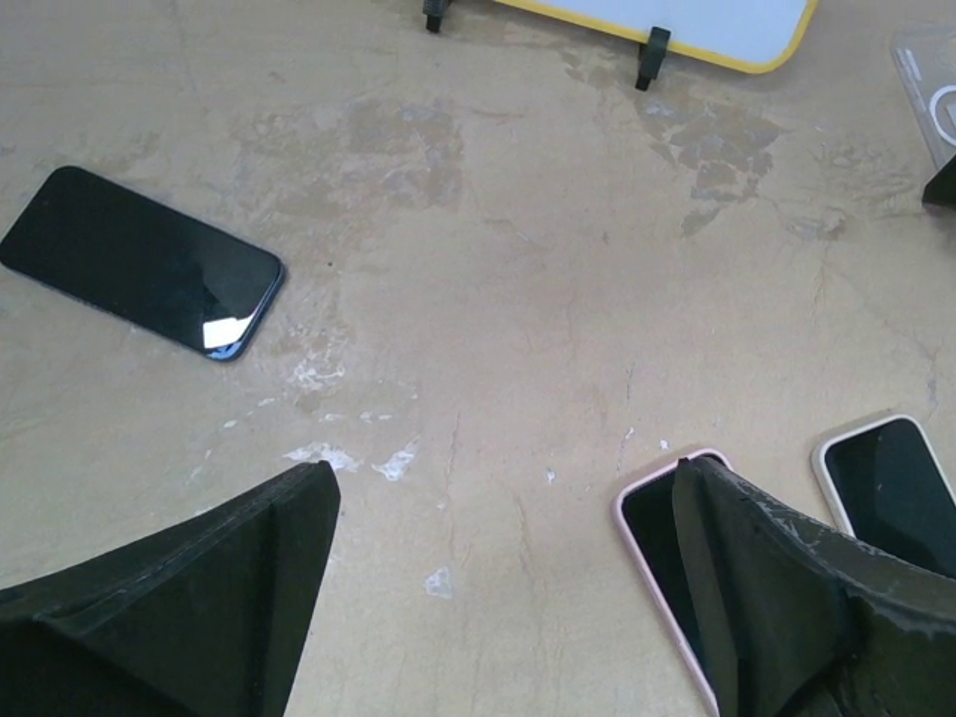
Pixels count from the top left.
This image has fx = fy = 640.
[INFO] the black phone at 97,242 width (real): 69mm
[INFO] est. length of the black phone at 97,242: 151mm
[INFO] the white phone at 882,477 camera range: 388mm
